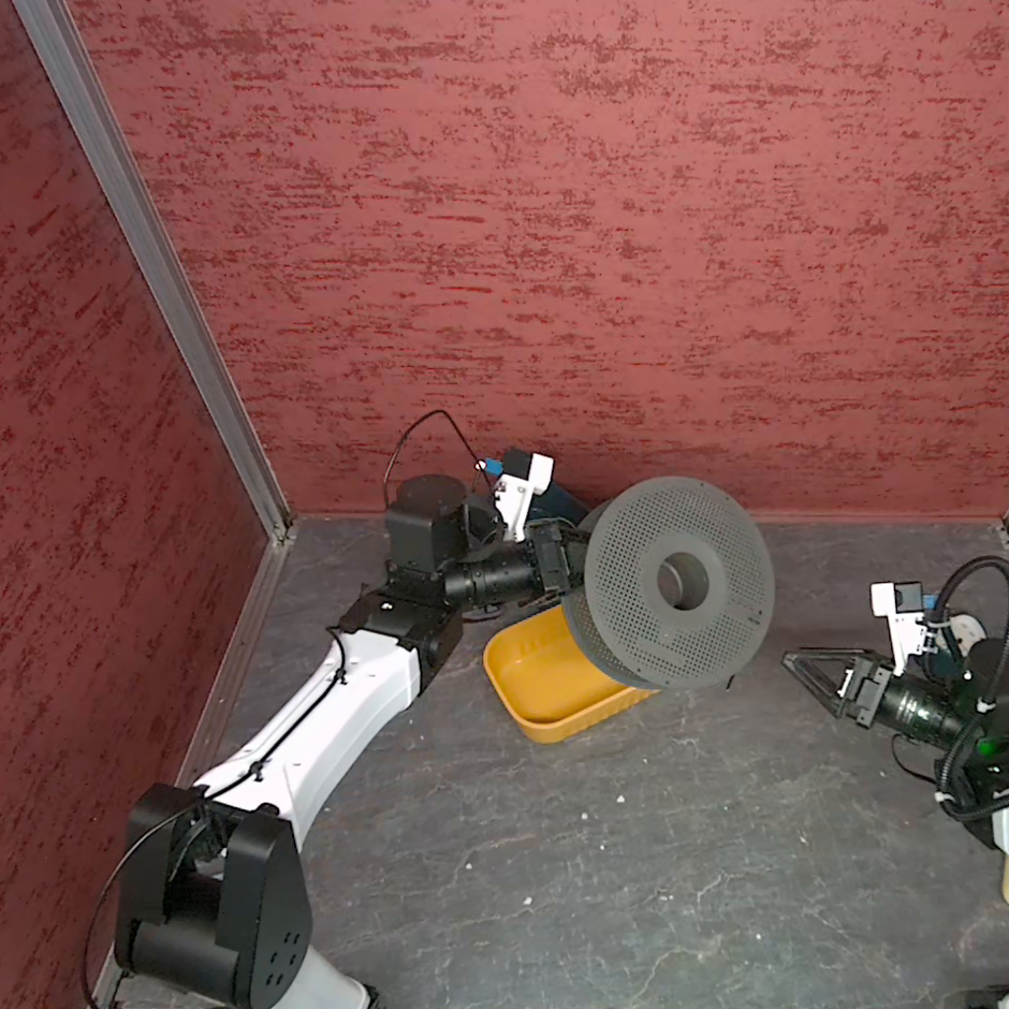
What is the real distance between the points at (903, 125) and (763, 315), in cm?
24.8
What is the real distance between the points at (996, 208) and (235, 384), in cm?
99.8
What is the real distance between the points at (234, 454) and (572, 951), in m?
0.842
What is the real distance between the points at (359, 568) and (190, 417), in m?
0.303
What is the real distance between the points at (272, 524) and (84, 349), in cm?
46.1
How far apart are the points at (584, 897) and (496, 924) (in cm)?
10.0
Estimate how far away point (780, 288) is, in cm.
95.4
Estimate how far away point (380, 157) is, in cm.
84.7
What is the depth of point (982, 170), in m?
0.854
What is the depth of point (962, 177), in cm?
85.8
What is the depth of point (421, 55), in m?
0.768
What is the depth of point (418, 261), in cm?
94.0
